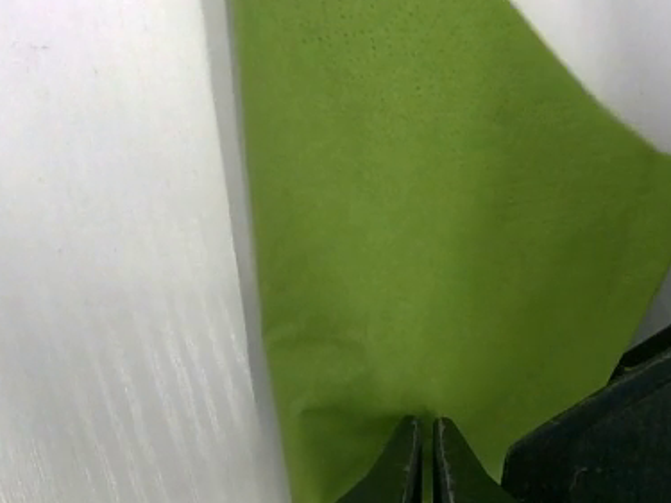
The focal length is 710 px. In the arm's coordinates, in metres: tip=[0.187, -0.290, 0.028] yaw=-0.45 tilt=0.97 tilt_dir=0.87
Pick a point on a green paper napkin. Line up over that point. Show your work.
Green paper napkin: pixel (467, 231)
Where the gripper would land: (401, 437)
Error right in the image ~ 0.011 m
Error up in the image ~ 0.046 m
Image right, in the arm's axes = (cos(yaw), sin(yaw)) = (cos(-0.45), sin(-0.45)) = (0.900, -0.435)
Image up, in the arm's axes = (-sin(yaw), cos(yaw)) = (0.435, 0.900)
Move = error right * image right + error up * image up = 0.011 * (0.900, -0.435) + 0.046 * (0.435, 0.900) = (0.030, 0.037) m
New position = tip + move = (0.187, -0.290) + (0.030, 0.037) = (0.217, -0.253) m
Length of the move = sqrt(0.030**2 + 0.037**2) = 0.048 m
Lined up before the move (within 0.02 m)? 0.048 >= 0.02, so no
